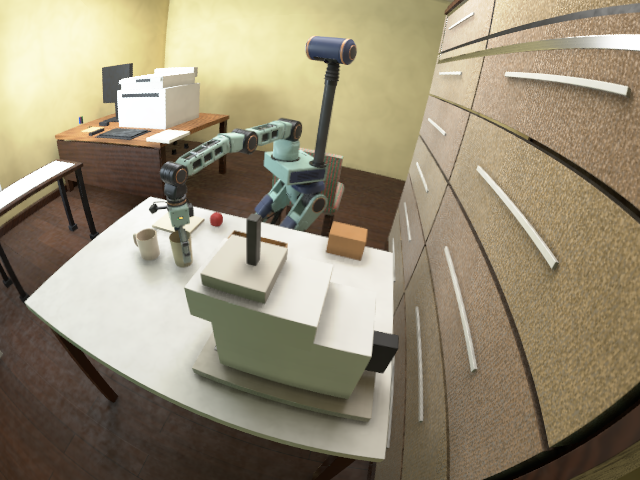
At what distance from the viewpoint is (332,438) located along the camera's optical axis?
537mm

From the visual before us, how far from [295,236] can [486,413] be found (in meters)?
0.93

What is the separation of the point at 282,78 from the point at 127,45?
240.6cm

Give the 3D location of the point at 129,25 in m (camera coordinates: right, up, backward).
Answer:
(-2.685, 3.023, -2.620)

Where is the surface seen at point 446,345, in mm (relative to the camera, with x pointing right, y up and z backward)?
(378, -315, -765)

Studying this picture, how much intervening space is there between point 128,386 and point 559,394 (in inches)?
66.30

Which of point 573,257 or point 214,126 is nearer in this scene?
point 573,257

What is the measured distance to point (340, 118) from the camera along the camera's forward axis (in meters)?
3.82

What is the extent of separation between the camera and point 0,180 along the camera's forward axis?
5.277 feet

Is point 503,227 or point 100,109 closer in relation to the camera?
point 503,227

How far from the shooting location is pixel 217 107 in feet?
13.22

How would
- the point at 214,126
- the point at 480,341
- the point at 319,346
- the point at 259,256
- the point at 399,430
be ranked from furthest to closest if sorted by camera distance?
the point at 214,126, the point at 399,430, the point at 480,341, the point at 259,256, the point at 319,346

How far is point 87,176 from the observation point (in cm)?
236.0

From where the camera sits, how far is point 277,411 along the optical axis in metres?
0.58

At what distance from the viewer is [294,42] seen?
332.5 cm

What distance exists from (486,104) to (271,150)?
12.630ft

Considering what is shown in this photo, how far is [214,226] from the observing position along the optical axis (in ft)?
3.74

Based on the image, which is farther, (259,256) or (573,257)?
(259,256)

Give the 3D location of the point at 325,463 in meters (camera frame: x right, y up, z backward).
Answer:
(0.018, -0.748, -0.762)

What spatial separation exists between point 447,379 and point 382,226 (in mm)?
2262

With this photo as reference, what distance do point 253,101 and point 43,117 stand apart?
2.96 m

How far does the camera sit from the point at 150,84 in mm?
2125

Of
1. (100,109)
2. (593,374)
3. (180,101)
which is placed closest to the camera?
(593,374)
